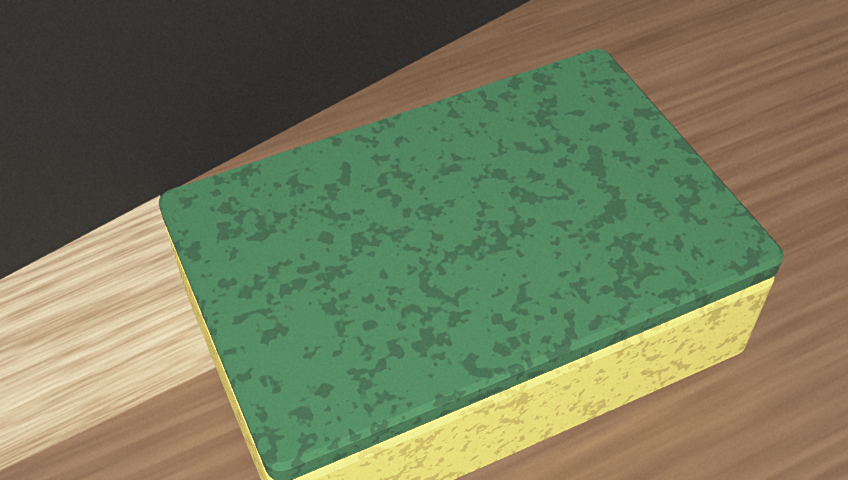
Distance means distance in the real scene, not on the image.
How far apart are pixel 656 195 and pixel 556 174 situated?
0.02 m

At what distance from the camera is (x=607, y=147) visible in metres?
0.21

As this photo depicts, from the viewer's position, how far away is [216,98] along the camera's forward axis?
9.51 inches

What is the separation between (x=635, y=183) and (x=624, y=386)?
0.133 ft

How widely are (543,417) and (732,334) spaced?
4.4 cm

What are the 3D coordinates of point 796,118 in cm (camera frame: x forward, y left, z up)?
(26.6, -9.6, 3.1)

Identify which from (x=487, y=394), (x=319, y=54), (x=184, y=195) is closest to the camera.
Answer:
(x=487, y=394)

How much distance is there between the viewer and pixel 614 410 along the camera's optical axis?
0.21 m

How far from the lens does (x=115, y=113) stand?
22.5cm

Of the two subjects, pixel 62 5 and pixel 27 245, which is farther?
pixel 27 245

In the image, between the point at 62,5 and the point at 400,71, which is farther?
the point at 400,71

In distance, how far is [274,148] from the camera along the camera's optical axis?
0.26 meters

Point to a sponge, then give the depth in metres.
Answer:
(466, 276), 0.192 metres

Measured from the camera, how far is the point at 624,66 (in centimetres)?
27.9

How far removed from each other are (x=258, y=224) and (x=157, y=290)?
45 millimetres

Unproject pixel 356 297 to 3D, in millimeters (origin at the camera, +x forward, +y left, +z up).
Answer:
(189, 12, -11)

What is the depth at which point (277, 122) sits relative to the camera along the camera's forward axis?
0.854 feet

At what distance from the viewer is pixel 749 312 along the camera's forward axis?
20.5 cm
